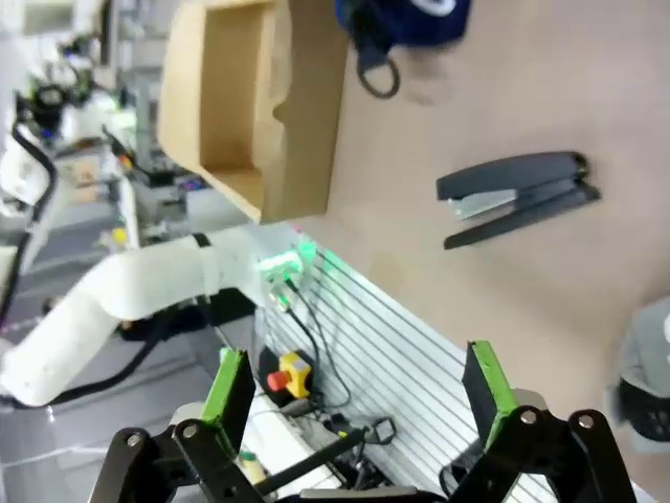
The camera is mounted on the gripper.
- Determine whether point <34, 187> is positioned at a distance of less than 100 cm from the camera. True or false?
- True.
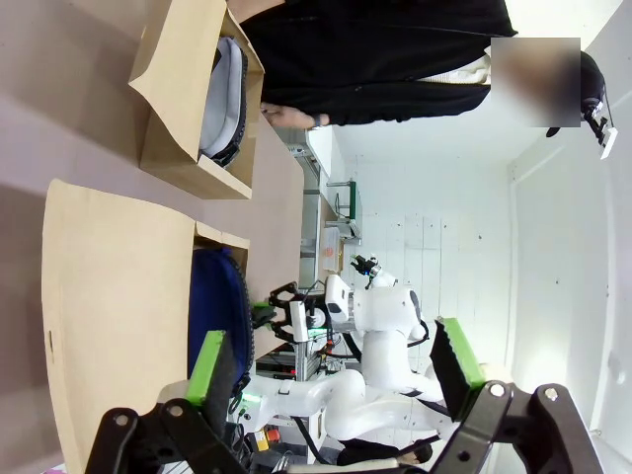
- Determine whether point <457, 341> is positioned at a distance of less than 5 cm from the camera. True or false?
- False.
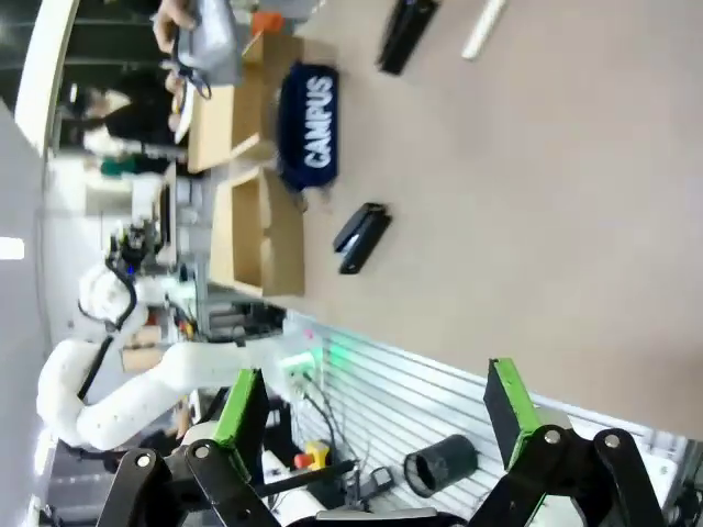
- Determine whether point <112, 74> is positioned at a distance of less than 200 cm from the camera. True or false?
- False.
